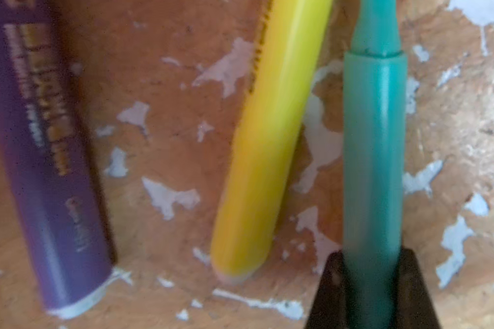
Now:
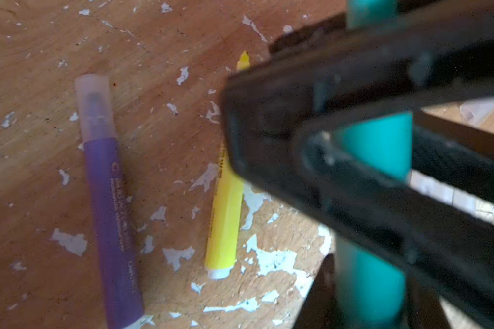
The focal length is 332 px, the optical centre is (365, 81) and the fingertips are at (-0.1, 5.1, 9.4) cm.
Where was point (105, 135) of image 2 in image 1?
out of view
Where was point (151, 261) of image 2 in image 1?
[124, 192]
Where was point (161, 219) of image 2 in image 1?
[139, 126]
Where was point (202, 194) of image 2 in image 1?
[218, 100]
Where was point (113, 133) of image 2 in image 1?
out of view
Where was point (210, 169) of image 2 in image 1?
[240, 53]
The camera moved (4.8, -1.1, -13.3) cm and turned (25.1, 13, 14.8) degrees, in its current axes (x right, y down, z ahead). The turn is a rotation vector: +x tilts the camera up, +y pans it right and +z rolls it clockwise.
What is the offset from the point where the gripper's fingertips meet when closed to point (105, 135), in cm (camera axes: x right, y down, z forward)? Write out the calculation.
Match in image 1: out of view, so can't triangulate
Estimated depth ≈ 18.7 cm
Right of the camera ≈ -14.7 cm
Down from the camera ≈ 2.8 cm
From the fingertips = (right, down, depth) - fingertips = (-14.7, 2.8, 18.7) - (-0.1, 5.1, 9.4) = (-14.6, -2.3, 9.3) cm
Would closing now pinch that exact spot? no
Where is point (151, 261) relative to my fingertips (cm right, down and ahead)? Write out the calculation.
Match in image 1: (124, 192)
Lens distortion: small
Corrected for the turn = (124, 192) rotated by (-25.1, -13, -14.8) degrees = (-81, 606)
Disparity in y = 606 - 261 = 345 px
Pixels from centre = 606 - 81 = 525 px
Depth = (focal length · move down - pixels from centre · move ahead) / disparity = (332 · (-1.1) - 525 · (-13.3)) / 345 = (-365.2 - (-6982.5)) / 345 = 6617.3 / 345 = 19.2 cm
Right of the camera ≈ -12.4 cm
Down from the camera ≈ 9.8 cm
From the fingertips = (right, down, depth) - fingertips = (-12.4, 9.8, 19.2) - (-0.1, 5.1, 9.4) = (-12.3, 4.7, 9.8) cm
Would closing now pinch that exact spot? no
